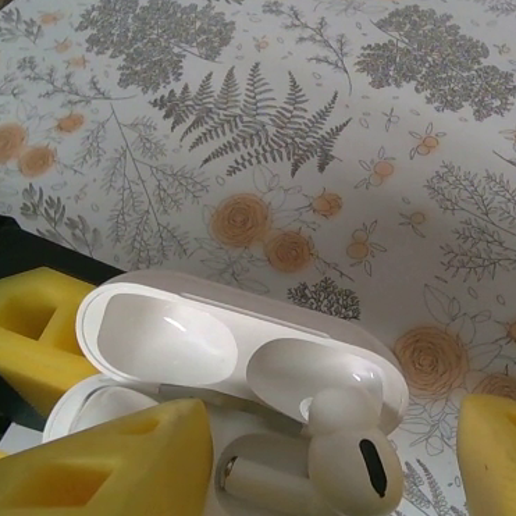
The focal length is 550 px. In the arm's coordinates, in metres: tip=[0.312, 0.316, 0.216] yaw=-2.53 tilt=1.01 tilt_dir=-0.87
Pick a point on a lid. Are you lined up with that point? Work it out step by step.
Lid: at (146, 334)
Spot straight below the gripper: (332, 422)
Error right in the picture ≈ -0.033 m
Error up in the picture ≈ 0.015 m
Picture right, in the arm's axes = (cos(yaw), sin(yaw)) = (cos(-2.53), sin(-2.53)) = (-0.819, -0.574)
Picture up, in the arm's axes = (-sin(yaw), cos(yaw)) = (0.574, -0.819)
Move = error right × picture right + error up × picture up = -0.033 × (-0.819, -0.574) + 0.015 × (0.574, -0.819) = (0.036, 0.007) m
Target = tip + move = (0.312, 0.316) + (0.036, 0.007) = (0.348, 0.323) m
Length of the move = √(0.036² + 0.007²) = 0.037 m
Lined up (within 0.02 m)? 0.037 ≥ 0.02, so no
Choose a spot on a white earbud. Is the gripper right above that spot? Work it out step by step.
White earbud: at (353, 483)
Spot straight below the gripper: (332, 422)
Error right in the picture ≈ 0.004 m
Error up in the picture ≈ -0.011 m
Picture right, in the arm's axes = (cos(yaw), sin(yaw)) = (cos(-2.53), sin(-2.53)) = (-0.819, -0.574)
Picture up, in the arm's axes = (-sin(yaw), cos(yaw)) = (0.574, -0.819)
Move = error right × picture right + error up × picture up = 0.004 × (-0.819, -0.574) + (-0.011) × (0.574, -0.819) = (-0.010, 0.007) m
Target = tip + move = (0.312, 0.316) + (-0.010, 0.007) = (0.302, 0.323) m
Length of the move = √((-0.010)² + 0.007²) = 0.012 m
Lined up (within 0.02 m)? 0.012 < 0.02, so yes
